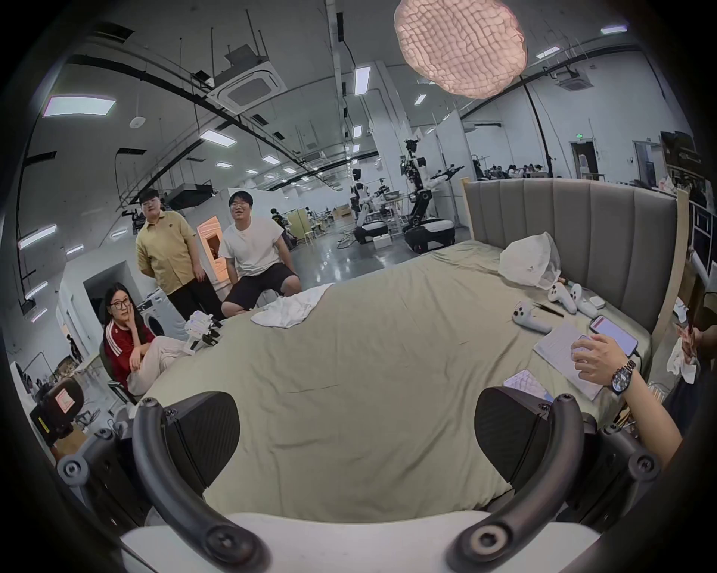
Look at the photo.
Now find how far the spot at pixel (393,328) is from the spot at pixel (453,142). Answer in mm. Digits only.
3017
Say which is more distant from the camera: the spot at pixel (453,142) or the spot at pixel (345,339).
spot at pixel (453,142)
ok so the spot at pixel (301,450) and the spot at pixel (386,347), which one is further away from the camera in this shot
spot at pixel (386,347)
Camera distance of the spot at pixel (450,150) (mm)? Digits only.
2562
